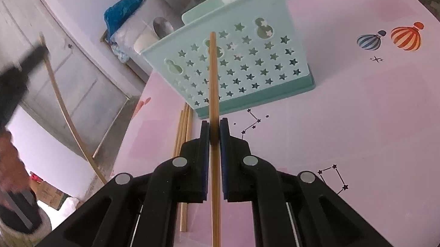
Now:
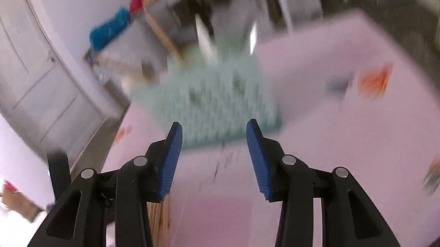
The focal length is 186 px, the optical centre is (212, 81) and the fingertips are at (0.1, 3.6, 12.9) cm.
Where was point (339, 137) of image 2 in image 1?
[379, 95]
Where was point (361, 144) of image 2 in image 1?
[403, 102]
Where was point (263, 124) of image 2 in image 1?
[293, 84]
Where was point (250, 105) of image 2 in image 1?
[279, 62]
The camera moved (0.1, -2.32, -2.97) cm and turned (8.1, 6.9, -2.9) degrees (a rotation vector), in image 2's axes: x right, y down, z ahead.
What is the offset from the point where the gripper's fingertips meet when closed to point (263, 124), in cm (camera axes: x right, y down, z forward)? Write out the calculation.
Match in image 1: (293, 84)
Lens distortion: too large to triangulate
Depth by eye ≈ 25.2 cm
Right of the camera ≈ 7.2 cm
Down from the camera ≈ 6.2 cm
Offset = (right, down, depth) - fingertips = (7.2, 6.2, 25.2) - (0.1, 3.6, 12.9) = (7.1, 2.6, 12.3) cm
Between the fingers? no
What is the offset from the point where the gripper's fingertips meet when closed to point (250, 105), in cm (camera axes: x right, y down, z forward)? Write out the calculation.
Match in image 1: (279, 62)
Lens distortion: too large to triangulate
Depth by eye ≈ 23.3 cm
Right of the camera ≈ 4.9 cm
Down from the camera ≈ 3.1 cm
Offset = (right, down, depth) - fingertips = (4.9, 3.1, 23.3) - (0.1, 3.6, 12.9) = (4.8, -0.5, 10.4) cm
Between the fingers? no
